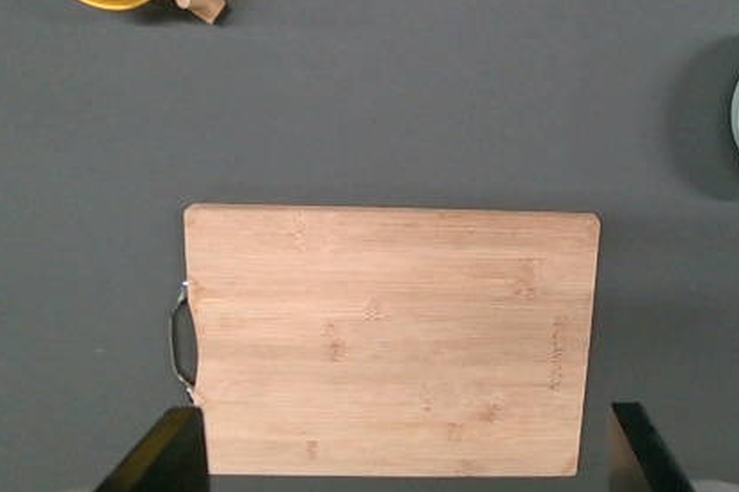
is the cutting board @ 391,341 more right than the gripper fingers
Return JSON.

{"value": false}

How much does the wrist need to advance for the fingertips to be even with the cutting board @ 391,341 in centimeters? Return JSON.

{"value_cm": 39.9}

